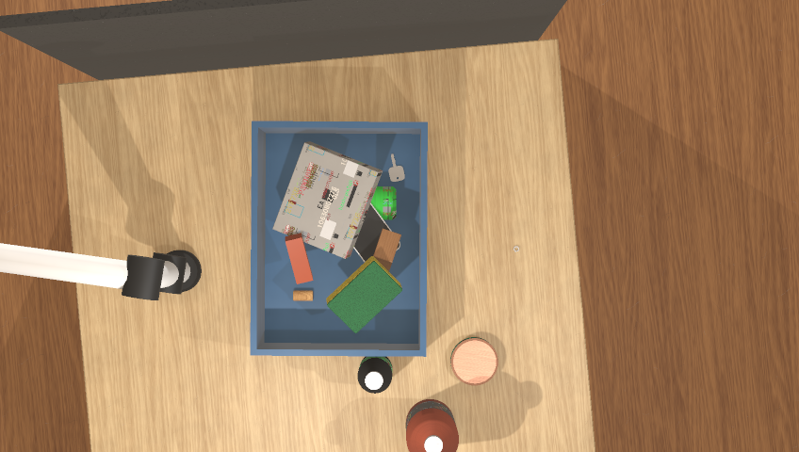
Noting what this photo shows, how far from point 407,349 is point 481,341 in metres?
0.184

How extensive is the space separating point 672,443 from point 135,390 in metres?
1.338

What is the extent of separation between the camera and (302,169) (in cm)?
287.7

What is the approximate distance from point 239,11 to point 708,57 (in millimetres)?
1448

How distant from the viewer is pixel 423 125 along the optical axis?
9.336 ft

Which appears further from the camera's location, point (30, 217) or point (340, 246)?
point (30, 217)

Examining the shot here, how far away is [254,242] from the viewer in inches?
112.01

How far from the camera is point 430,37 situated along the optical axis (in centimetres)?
327.5

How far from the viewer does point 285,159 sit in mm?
3012

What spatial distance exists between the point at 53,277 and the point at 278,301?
1.742ft

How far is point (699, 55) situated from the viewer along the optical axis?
3.765 m

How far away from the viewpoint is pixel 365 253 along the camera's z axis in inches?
115.96

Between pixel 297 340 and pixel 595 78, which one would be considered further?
pixel 595 78

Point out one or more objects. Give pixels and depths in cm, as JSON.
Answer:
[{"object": "block", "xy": [299, 258], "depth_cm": 288.4}, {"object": "key", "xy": [396, 171], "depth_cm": 300.9}]

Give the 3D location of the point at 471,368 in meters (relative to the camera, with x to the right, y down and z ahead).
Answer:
(0.129, 0.255, 2.979)

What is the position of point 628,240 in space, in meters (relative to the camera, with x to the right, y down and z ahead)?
(0.517, 0.033, 3.764)

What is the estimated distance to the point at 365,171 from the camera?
2857 mm

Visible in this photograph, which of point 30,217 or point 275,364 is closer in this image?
point 275,364
